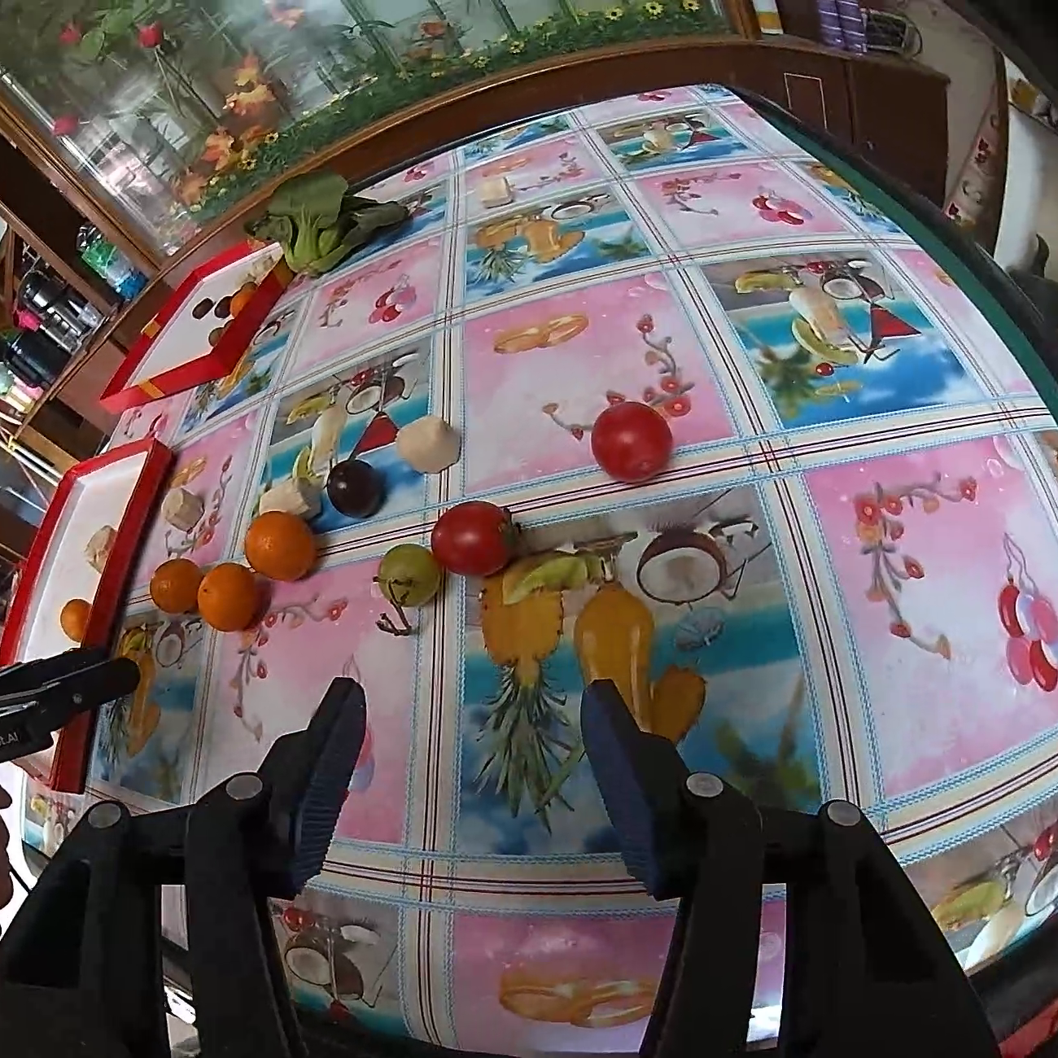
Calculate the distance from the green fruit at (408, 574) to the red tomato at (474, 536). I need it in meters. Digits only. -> 0.030
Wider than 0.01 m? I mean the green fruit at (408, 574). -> yes
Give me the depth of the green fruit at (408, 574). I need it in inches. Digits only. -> 7.5
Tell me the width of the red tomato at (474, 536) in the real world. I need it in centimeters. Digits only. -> 3.4
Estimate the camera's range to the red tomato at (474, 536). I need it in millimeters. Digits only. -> 185
